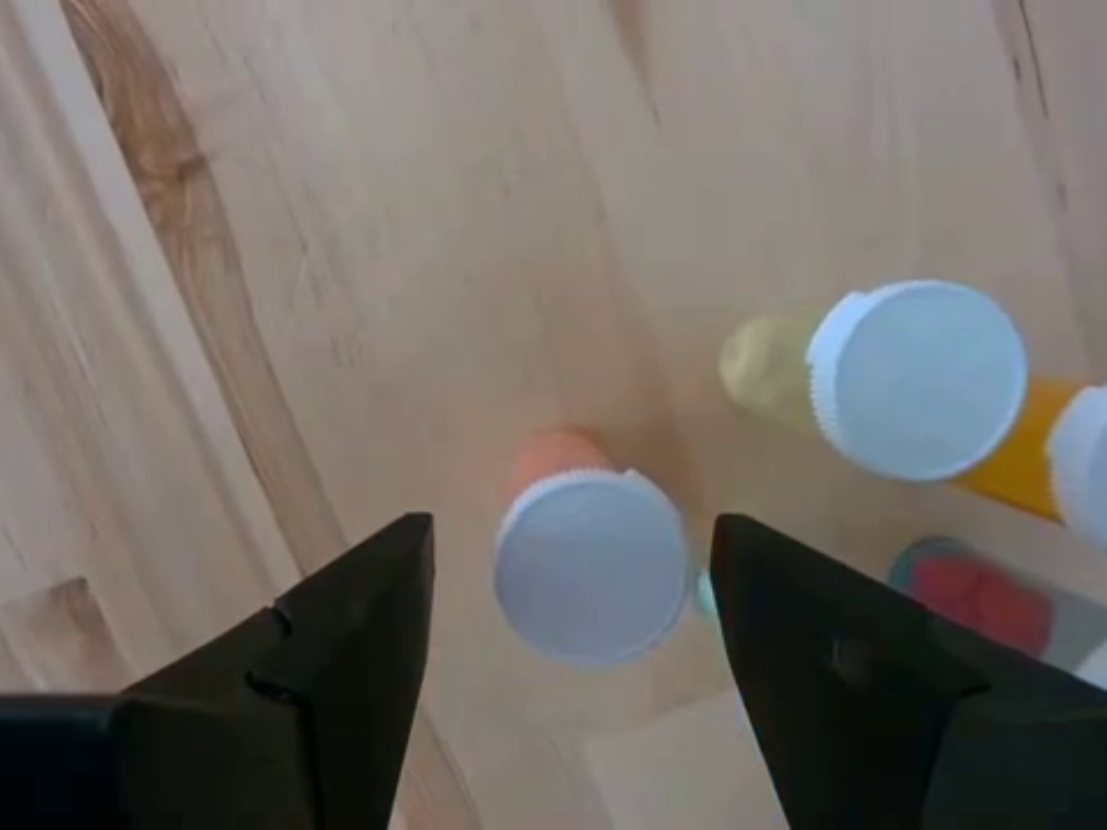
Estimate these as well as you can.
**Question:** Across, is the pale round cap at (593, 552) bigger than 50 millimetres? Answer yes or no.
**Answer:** no

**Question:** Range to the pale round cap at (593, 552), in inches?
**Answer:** 3.8 inches

